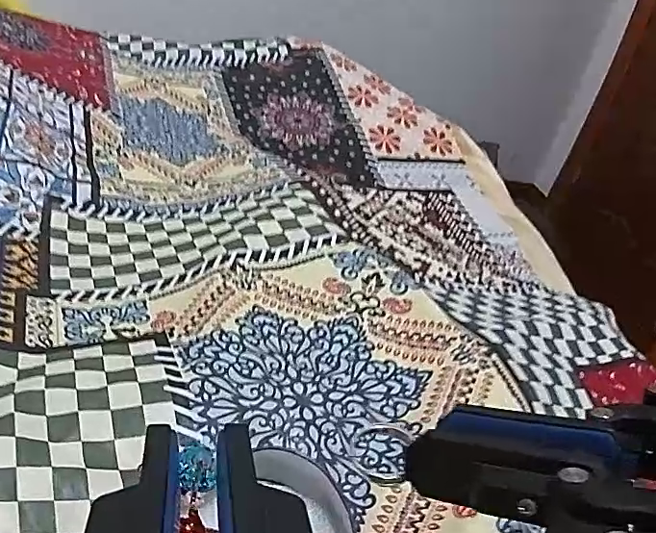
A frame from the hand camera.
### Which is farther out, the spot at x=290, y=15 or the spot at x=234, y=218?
spot at x=290, y=15

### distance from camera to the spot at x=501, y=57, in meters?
1.818

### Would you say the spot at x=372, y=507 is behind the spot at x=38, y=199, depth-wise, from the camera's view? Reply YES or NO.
NO

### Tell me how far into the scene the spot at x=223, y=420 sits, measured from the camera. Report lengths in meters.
0.260

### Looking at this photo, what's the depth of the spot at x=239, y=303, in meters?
0.329

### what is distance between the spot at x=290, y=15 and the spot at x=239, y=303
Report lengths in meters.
1.267

